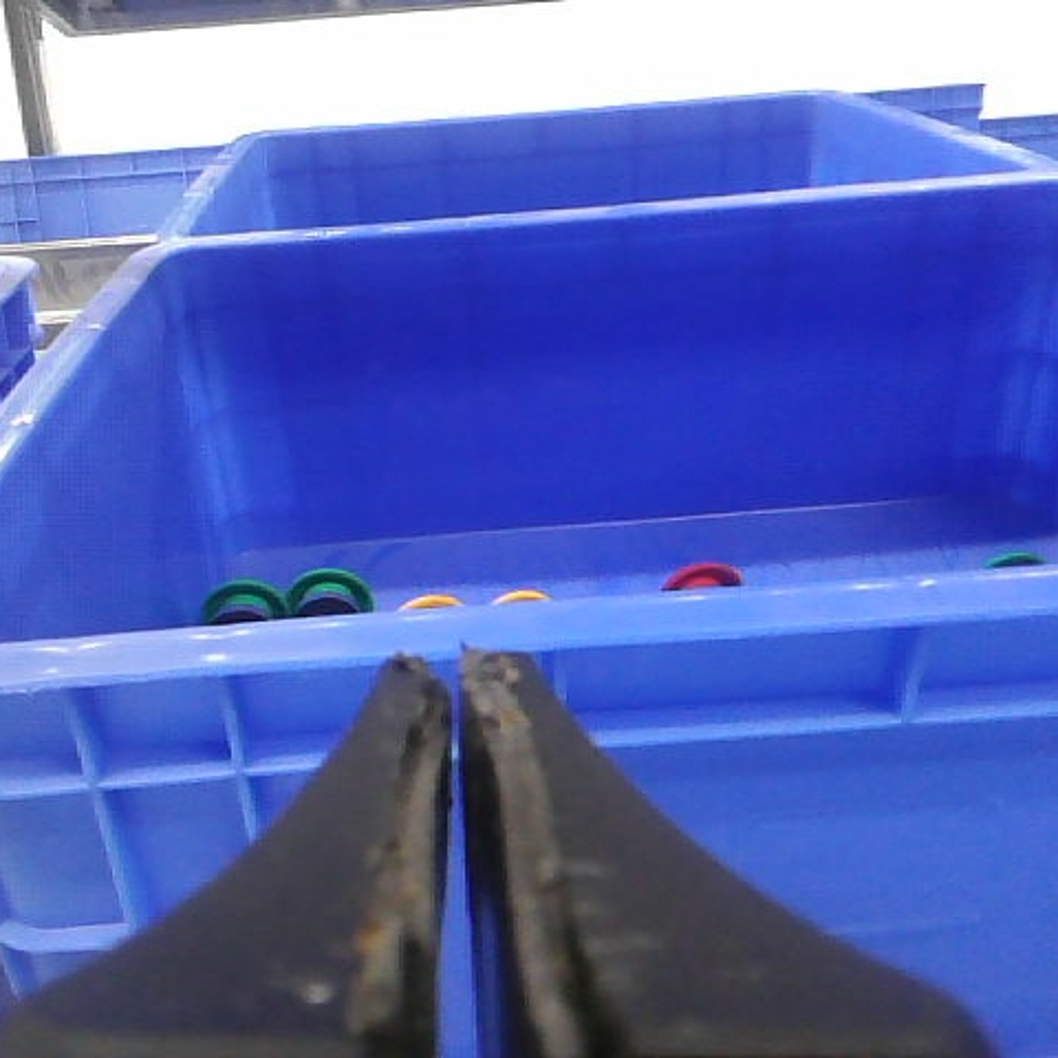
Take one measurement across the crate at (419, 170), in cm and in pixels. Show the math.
True size ≈ 42.6 cm
Edge pixels: (194, 188), (961, 131)
Apparent size = sqrt((961 - 194)^2 + (188 - 131)^2) = 769 px
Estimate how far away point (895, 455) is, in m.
0.538
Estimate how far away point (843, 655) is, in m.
0.212
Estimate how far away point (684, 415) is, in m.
0.522
